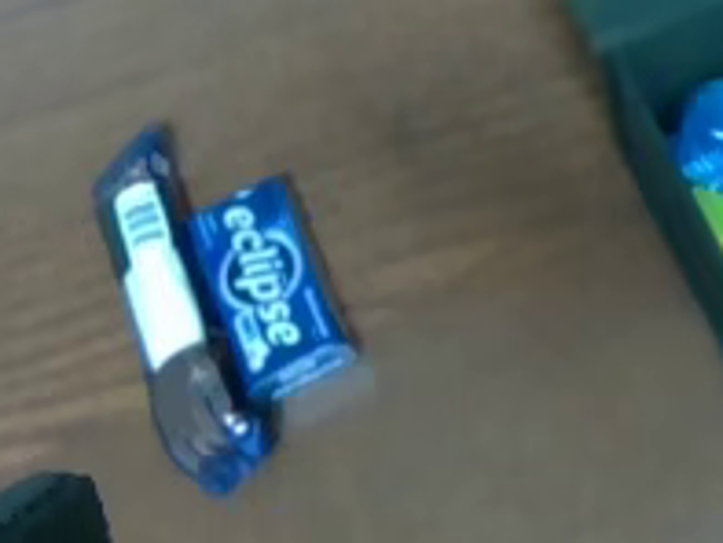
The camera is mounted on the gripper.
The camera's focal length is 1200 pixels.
Prompt: Taking 20 centimeters as the threshold, is pixel (416, 460) beyond it from the camera?
a) Yes
b) No
Response: a) Yes

Prompt: I'd like the distance from the camera to pixel (655, 409).
a) 25.8 centimeters
b) 42.9 centimeters
c) 15.5 centimeters
Response: b) 42.9 centimeters

Prompt: If I drew a straight line from pixel (236, 504) to pixel (526, 152), how long would it be?
a) 64.1 centimeters
b) 124.9 centimeters
c) 16.9 centimeters
d) 32.9 centimeters
Response: c) 16.9 centimeters

Prompt: Taking 30 centimeters as the threshold, is pixel (471, 522) beyond it from the camera?
a) No
b) Yes
Response: b) Yes

Prompt: What's the distance from my viewpoint to pixel (236, 504)?
a) 195.6 centimeters
b) 121.0 centimeters
c) 46.3 centimeters
d) 74.9 centimeters
Response: c) 46.3 centimeters

Prompt: Estimate the distance between the camera and pixel (471, 354).
a) 11.4 centimeters
b) 45.6 centimeters
c) 91.2 centimeters
d) 22.8 centimeters
Response: b) 45.6 centimeters

